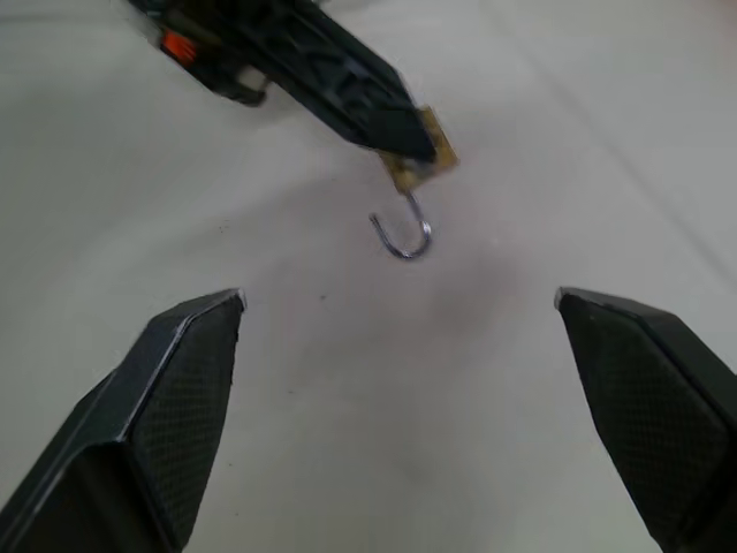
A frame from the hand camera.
closer: point x=157, y=532 or point x=273, y=47 = point x=157, y=532
point x=709, y=270 camera distance = 21.2 cm
depth to point x=608, y=371 = 8.2 cm
farther of point x=621, y=158 and point x=574, y=310 = point x=621, y=158
